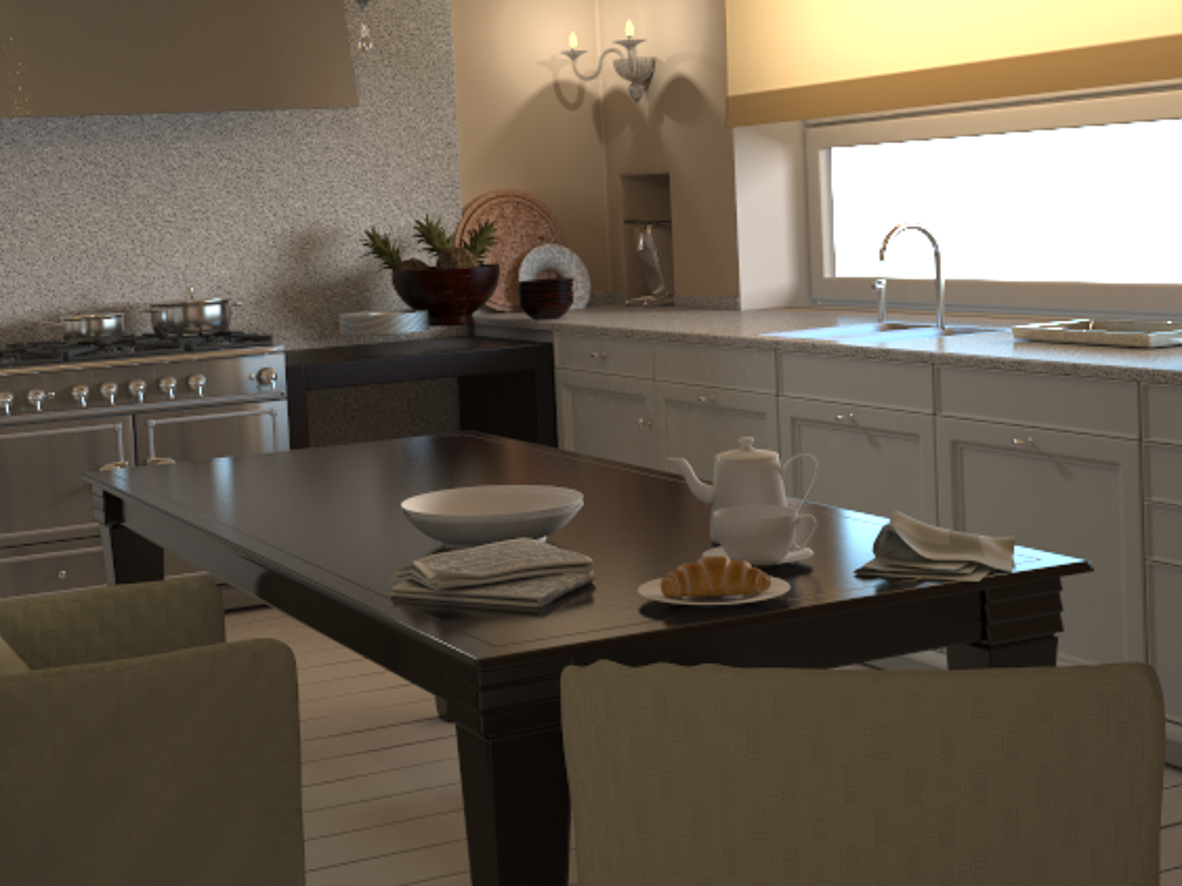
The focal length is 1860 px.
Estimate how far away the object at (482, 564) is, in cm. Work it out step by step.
Edge pixels: (396, 583), (580, 552)
Physical size ≈ 25.6 cm
Apparent size = √((580 − 396)² + (583 − 552)²) = 187 px
Depth = focal length × physical size ÷ apparent size = 1860 × 25.6 ÷ 187 = 254.6 cm
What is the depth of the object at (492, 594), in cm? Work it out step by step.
Edge pixels: (391, 592), (590, 585)
Physical size ≈ 27.0 cm
Apparent size = √((590 − 391)² + (592 − 585)²) = 199 px
Depth = focal length × physical size ÷ apparent size = 1860 × 27.0 ÷ 199 = 252.4 cm
